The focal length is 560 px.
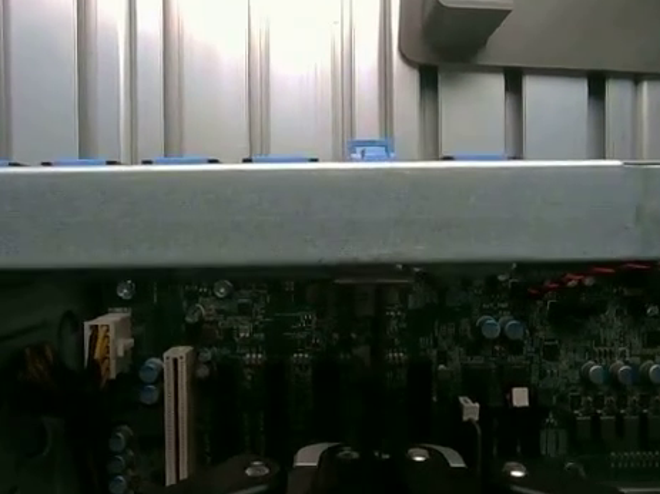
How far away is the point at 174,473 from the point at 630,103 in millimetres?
262

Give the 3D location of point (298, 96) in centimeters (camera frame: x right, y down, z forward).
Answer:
(-1.4, -7.0, 25.8)

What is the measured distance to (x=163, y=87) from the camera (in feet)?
0.844

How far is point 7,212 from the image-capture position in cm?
9.2

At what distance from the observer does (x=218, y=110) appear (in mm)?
258

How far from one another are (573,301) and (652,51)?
4.82 inches

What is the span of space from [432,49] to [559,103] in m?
0.065

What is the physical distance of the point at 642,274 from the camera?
0.790ft

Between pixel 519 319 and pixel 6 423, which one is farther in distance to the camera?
pixel 519 319

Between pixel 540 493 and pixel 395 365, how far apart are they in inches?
5.82

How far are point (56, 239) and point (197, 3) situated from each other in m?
0.199

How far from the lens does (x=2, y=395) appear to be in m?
0.181

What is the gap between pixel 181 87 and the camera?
25.7 centimetres

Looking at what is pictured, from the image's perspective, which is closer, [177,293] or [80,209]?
[80,209]

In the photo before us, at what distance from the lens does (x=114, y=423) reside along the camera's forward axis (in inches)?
9.57

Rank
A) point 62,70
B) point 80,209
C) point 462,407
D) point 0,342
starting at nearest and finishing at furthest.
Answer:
point 80,209 < point 0,342 < point 462,407 < point 62,70

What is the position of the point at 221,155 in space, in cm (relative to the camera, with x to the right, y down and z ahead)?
(-5.0, -4.2, 25.8)

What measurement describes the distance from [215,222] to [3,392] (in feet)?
0.445

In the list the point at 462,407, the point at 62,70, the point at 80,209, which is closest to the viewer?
the point at 80,209

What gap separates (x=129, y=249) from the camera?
0.302ft

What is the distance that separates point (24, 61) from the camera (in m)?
0.256

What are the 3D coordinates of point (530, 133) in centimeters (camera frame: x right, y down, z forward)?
(9.4, -5.3, 25.9)

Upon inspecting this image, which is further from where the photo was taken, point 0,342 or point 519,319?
point 519,319
